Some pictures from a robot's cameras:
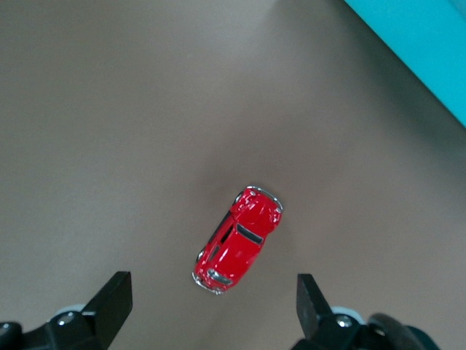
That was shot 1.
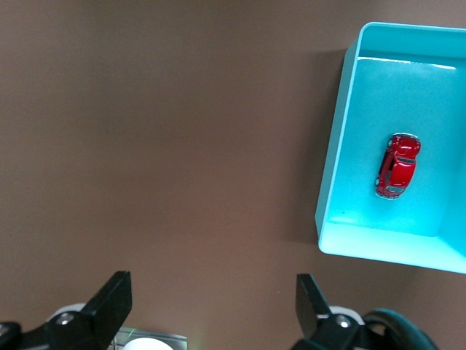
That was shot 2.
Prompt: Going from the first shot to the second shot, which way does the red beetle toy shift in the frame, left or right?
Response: Right.

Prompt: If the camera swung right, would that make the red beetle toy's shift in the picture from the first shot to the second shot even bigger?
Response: No.

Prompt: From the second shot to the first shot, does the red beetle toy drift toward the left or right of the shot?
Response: Left.

